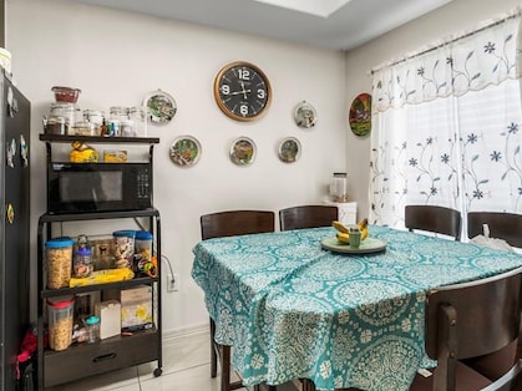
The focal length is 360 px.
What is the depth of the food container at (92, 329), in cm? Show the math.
Edges: (92, 315), (92, 343)
Real size ≈ 16.9 cm
Apparent size = 343 - 315 = 28 px
Depth = focal length · real size / apparent size = 360 · 16.9 / 28 = 217.3 cm
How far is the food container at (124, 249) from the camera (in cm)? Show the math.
Edges: (124, 229), (124, 267)
Real size ≈ 24.4 cm
Apparent size = 267 - 229 = 38 px
Depth = focal length · real size / apparent size = 360 · 24.4 / 38 = 231.2 cm
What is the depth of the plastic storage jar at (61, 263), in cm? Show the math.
Edges: (59, 237), (58, 289)
Real size ≈ 29.4 cm
Apparent size = √((59 - 58)² + (289 - 237)²) = 52 px
Depth = focal length · real size / apparent size = 360 · 29.4 / 52 = 203.5 cm
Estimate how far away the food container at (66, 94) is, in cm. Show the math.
Edges: (51, 89), (80, 93)
Real size ≈ 18.9 cm
Apparent size = √((80 - 51)² + (93 - 89)²) = 29 px
Depth = focal length · real size / apparent size = 360 · 18.9 / 29 = 234.6 cm
